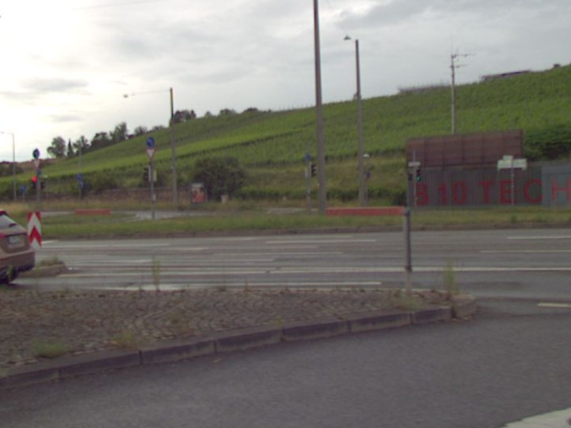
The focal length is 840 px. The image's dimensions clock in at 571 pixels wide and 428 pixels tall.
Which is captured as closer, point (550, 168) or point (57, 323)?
point (57, 323)

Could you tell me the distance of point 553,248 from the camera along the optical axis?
17.3 m

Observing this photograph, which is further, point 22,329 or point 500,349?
point 22,329

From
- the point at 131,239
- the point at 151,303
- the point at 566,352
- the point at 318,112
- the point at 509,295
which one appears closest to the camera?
the point at 566,352

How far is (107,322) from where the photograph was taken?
28.4ft

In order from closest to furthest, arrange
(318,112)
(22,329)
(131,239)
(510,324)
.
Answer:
(22,329) → (510,324) → (131,239) → (318,112)

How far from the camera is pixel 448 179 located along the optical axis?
62046mm

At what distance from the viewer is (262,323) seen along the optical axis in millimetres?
8568

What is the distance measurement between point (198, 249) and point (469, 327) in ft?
42.0

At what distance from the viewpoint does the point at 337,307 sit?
9501mm

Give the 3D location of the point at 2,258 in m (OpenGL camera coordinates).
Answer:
(-4.59, -0.70, -13.25)

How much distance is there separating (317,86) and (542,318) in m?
33.1

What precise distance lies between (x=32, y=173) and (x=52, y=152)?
1.84 meters

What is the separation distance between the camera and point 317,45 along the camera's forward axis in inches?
1644

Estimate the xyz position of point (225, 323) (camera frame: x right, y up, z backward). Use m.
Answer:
(-0.61, -1.07, -8.41)

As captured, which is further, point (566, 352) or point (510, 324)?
point (510, 324)

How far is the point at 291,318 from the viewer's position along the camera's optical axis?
881 cm

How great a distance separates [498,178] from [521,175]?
1.60 meters

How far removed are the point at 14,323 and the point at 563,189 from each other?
2069 inches

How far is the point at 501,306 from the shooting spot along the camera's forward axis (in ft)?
34.1

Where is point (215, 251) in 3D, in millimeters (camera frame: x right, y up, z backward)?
(-1692, -872, -19839)

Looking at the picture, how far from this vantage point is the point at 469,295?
33.5 ft

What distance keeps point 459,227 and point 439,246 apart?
551cm
